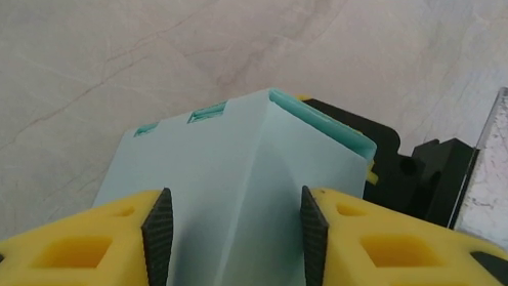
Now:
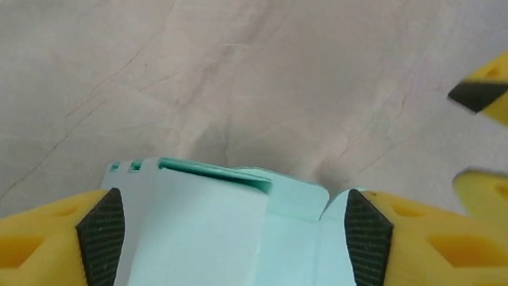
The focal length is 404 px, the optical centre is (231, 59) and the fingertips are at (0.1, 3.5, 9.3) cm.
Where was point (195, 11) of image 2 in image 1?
out of view
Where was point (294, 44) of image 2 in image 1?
[334, 53]
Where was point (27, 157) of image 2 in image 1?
[55, 94]
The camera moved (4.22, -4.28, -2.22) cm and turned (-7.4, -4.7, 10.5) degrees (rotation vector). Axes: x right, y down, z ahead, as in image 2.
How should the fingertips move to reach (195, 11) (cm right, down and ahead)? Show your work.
Same point in image 1: out of view, so can't triangulate
Depth by eye ≈ 25.3 cm
Right of the camera = (x - centre x) · depth / focal length = (195 - 231) · 25.3 / 404 = -2.3 cm
Down from the camera = (y - centre y) · depth / focal length = (11 - 59) · 25.3 / 404 = -3.0 cm
From the fingertips = (right, down, depth) - fingertips = (-2.3, -3.0, 25.3) - (0.1, 3.5, 9.3) = (-2.4, -6.5, 16.0) cm
Would closing now pinch that exact spot? no
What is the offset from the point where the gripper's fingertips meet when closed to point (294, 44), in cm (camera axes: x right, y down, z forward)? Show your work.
Same point in image 1: (334, 53)
Lens distortion: small
Corrected for the turn = (334, 53) rotated by (7.4, 4.7, -10.5) degrees = (364, -23)
Shift in x = 364 - 294 = 70 px
Pixels from centre = 364 - 231 = 133 px
Depth = (focal length · move right - pixels from centre · move ahead) / shift = (404 · 4.22 - 133 · (-2.22)) / 70 = (1704.88 - (-295.26)) / 70 = 2000.14 / 70 = 28.6 cm
Right of the camera = (x - centre x) · depth / focal length = (294 - 231) · 28.6 / 404 = 4.5 cm
Down from the camera = (y - centre y) · depth / focal length = (44 - 59) · 28.6 / 404 = -1.1 cm
From the fingertips = (right, down, depth) - fingertips = (4.5, -1.1, 28.6) - (0.1, 3.5, 9.3) = (4.4, -4.6, 19.3) cm
Would closing now pinch that exact spot? no
